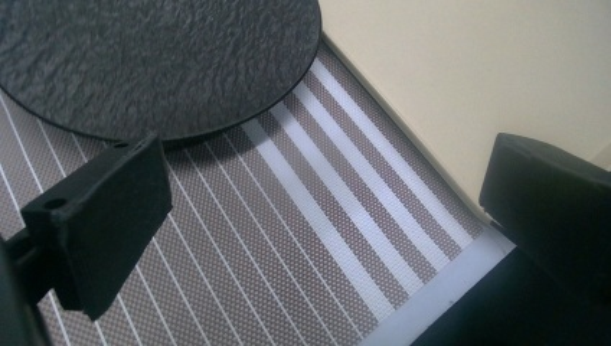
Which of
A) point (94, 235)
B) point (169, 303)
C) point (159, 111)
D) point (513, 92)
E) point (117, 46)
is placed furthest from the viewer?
point (513, 92)

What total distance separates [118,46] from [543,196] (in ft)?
0.789

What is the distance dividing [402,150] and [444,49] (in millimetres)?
108

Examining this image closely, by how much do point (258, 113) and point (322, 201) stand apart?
0.064 meters

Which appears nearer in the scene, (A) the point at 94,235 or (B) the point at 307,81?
(A) the point at 94,235

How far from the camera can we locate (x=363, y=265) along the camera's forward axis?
176 mm

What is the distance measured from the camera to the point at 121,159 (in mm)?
69

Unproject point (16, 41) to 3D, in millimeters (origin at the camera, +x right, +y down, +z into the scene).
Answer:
(-177, -81, 190)

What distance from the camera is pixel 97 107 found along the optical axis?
6.97 inches

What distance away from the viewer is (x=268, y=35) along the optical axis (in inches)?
8.66

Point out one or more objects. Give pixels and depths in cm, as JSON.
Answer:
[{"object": "tray", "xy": [469, 72], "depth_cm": 24.9}, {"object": "plate", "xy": [144, 58], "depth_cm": 20.4}]

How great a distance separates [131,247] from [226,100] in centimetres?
13.3

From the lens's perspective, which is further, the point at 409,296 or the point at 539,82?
the point at 539,82

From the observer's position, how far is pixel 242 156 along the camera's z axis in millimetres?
194

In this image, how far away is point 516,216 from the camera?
0.256 ft

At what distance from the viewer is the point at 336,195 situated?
0.628ft

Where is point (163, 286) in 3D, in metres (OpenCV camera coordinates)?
(-0.072, 0.057, 0.157)

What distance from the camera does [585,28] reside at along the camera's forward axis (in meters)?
0.293
